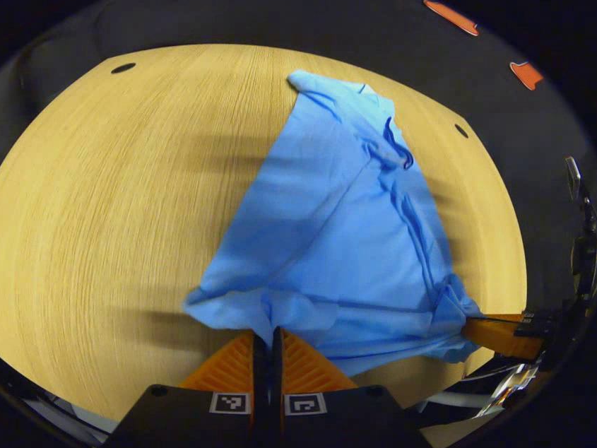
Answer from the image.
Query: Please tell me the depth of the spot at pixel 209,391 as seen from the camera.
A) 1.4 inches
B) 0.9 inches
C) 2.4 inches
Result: C) 2.4 inches
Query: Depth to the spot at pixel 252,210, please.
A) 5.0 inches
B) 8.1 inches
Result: B) 8.1 inches
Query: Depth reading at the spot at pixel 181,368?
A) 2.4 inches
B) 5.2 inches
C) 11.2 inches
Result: B) 5.2 inches
